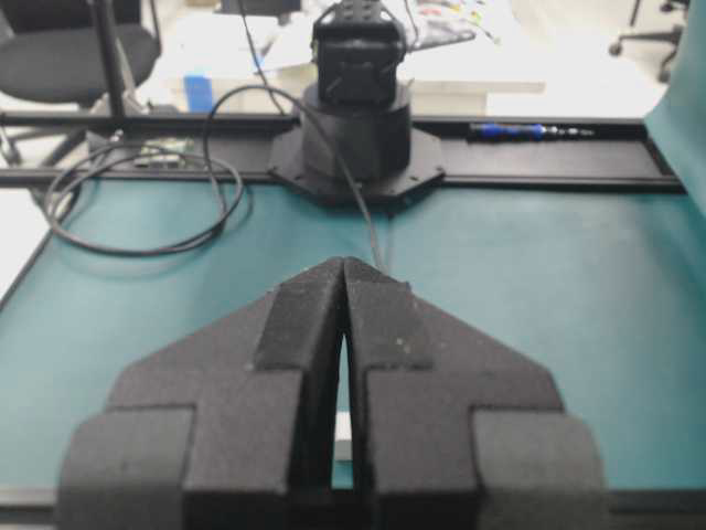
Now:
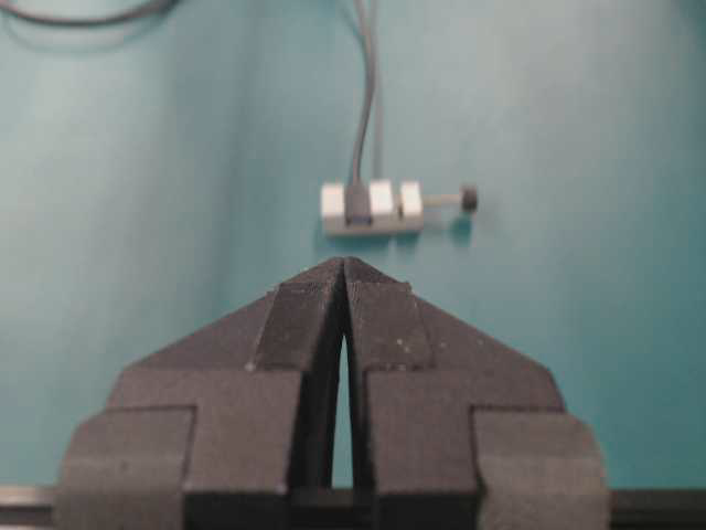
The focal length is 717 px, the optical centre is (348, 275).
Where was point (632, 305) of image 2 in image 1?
out of view
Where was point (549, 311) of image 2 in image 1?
out of view
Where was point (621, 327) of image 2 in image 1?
out of view
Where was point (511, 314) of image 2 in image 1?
out of view
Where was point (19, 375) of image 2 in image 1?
out of view
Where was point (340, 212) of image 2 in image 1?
[346, 439]
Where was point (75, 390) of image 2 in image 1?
out of view
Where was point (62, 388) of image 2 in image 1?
out of view
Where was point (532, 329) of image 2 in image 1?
out of view
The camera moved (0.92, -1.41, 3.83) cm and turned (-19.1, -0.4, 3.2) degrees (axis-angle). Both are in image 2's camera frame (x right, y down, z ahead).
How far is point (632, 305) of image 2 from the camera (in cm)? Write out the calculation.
In image 1: out of view, so can't triangulate
Estimated depth ≈ 43.9 cm
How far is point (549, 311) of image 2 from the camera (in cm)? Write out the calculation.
In image 1: out of view, so can't triangulate
Estimated depth ≈ 44.1 cm
